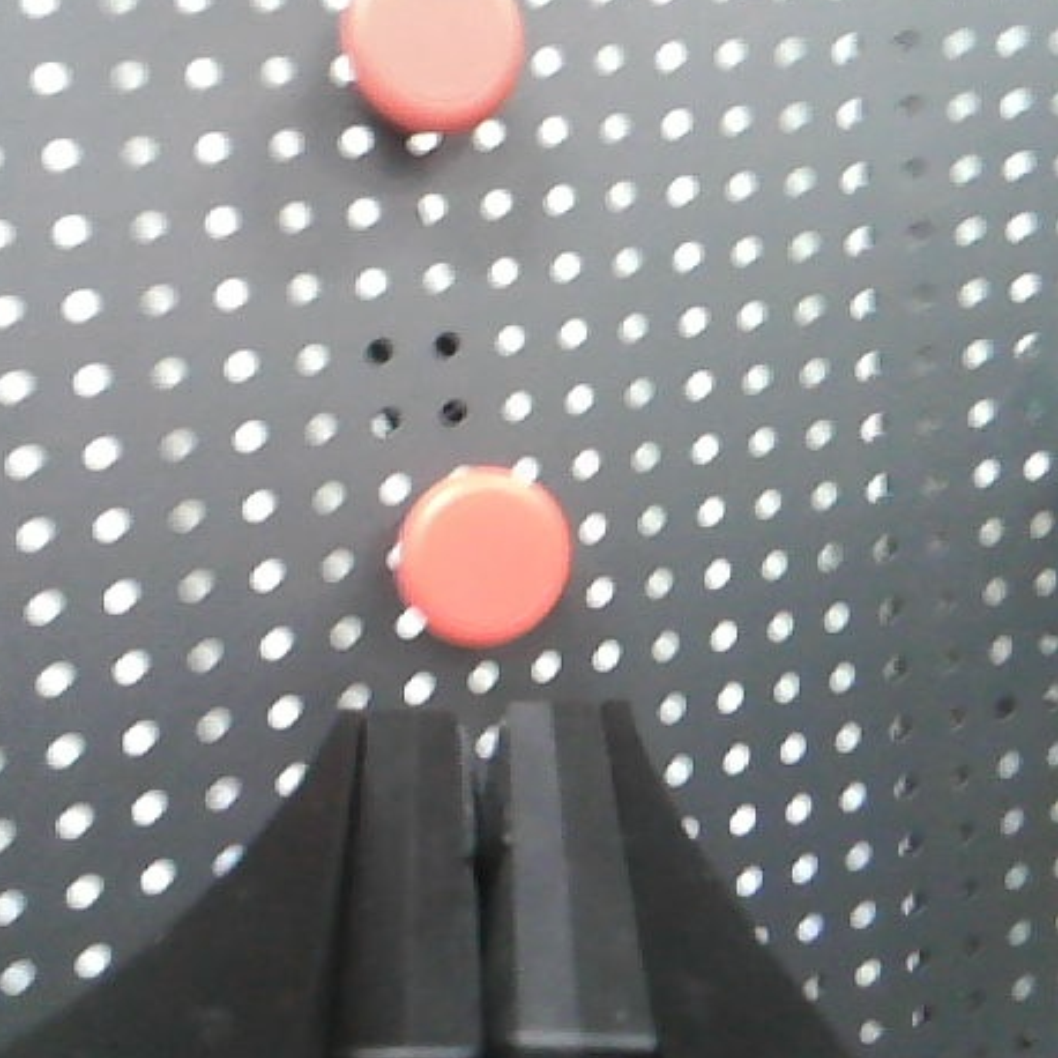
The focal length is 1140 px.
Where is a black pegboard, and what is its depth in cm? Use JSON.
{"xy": [791, 266], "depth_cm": 28.5}
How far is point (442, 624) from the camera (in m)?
0.25
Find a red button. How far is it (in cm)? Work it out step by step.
Location: (488, 537)
Opposite edges: (424, 615), (547, 493)
Apparent size = √((547 - 424)² + (615 - 493)²) = 173 px
Real size ≈ 3.9 cm
Depth = focal length · real size / apparent size = 1140 · 3.9 / 173 = 25.7 cm
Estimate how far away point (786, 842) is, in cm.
29.4
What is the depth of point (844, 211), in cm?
28.9
